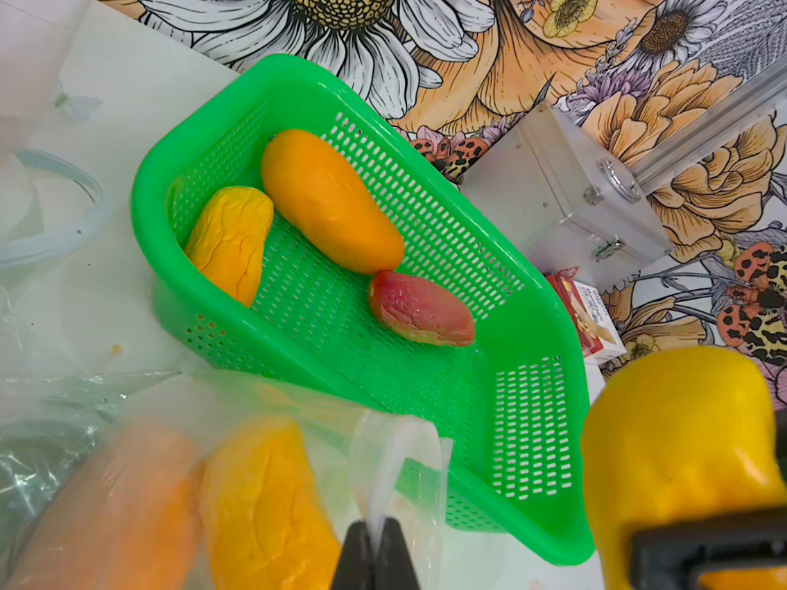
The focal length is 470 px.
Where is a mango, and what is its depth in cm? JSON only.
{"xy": [317, 190], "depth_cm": 37.9}
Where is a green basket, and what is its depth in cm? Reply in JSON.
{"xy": [501, 392], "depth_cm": 47.5}
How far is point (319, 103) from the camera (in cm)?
39.9
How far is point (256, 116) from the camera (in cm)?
35.6
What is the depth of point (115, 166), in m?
0.340
